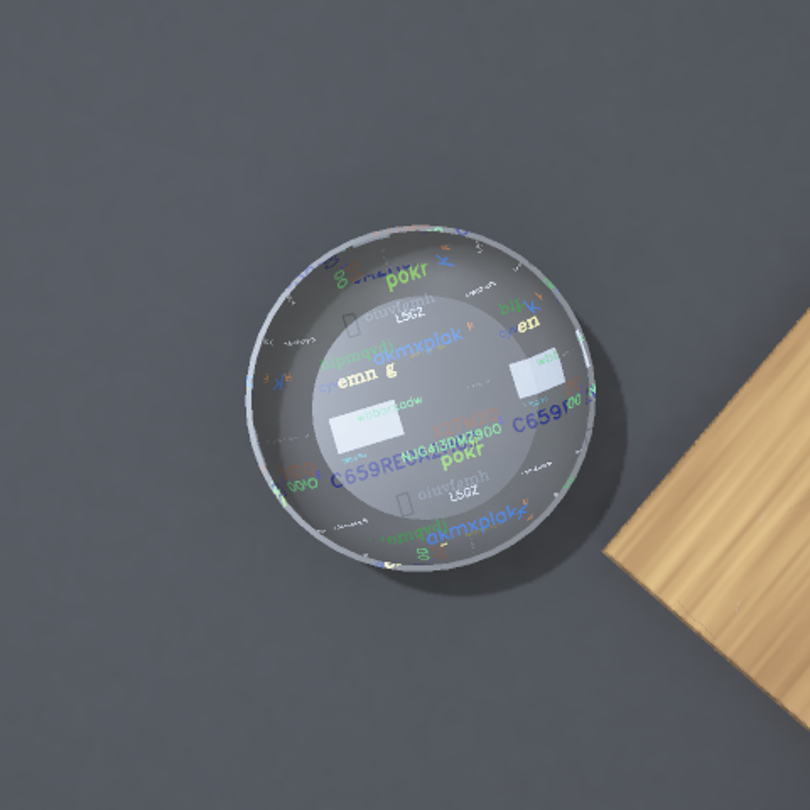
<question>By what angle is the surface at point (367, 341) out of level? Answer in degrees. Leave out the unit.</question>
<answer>0</answer>
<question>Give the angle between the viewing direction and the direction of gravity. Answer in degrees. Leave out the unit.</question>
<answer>9</answer>
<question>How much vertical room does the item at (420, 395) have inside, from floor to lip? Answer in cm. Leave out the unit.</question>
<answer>2.1</answer>
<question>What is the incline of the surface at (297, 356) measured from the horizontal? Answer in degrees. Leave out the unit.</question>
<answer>43</answer>
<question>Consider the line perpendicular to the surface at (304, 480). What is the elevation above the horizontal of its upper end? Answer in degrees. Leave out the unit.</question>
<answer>44</answer>
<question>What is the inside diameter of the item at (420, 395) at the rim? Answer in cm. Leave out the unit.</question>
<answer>8.9</answer>
